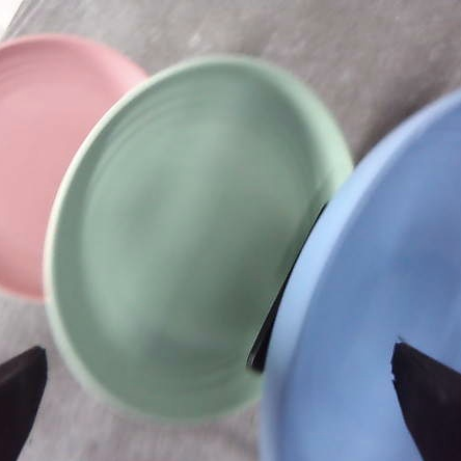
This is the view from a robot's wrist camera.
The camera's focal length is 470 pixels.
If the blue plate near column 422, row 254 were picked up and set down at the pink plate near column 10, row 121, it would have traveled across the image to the left.
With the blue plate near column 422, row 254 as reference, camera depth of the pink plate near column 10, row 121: farther.
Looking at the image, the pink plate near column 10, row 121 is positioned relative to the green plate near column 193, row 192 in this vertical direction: up.
